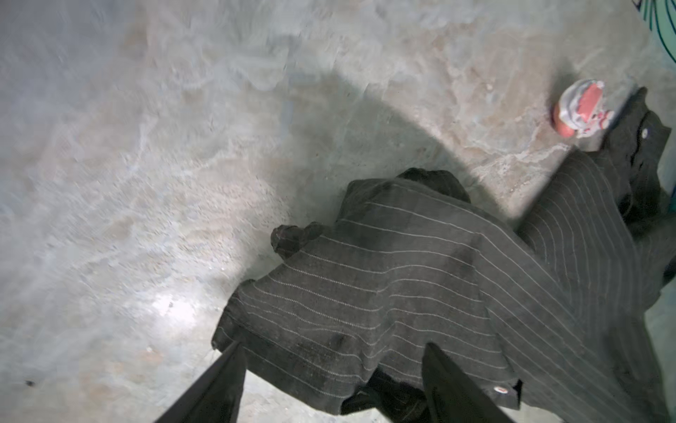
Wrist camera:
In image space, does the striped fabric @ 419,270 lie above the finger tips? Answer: yes
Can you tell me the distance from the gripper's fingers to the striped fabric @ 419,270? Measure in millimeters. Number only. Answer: 97
